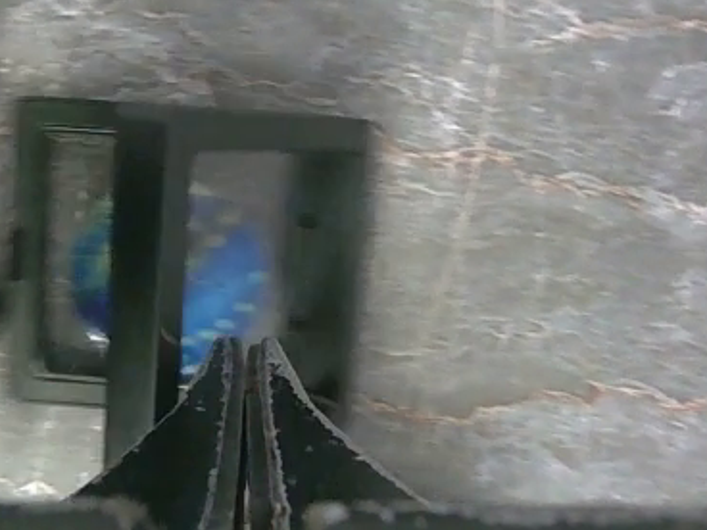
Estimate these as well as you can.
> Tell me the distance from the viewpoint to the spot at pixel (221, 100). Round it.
Roughly 19 cm from the viewpoint.
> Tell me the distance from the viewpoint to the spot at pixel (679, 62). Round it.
Roughly 20 cm from the viewpoint.
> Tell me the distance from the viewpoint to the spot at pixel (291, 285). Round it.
Roughly 19 cm from the viewpoint.
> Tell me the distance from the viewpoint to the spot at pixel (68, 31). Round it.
Roughly 18 cm from the viewpoint.
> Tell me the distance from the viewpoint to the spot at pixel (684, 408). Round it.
Roughly 21 cm from the viewpoint.
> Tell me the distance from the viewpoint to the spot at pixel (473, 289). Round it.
Roughly 20 cm from the viewpoint.
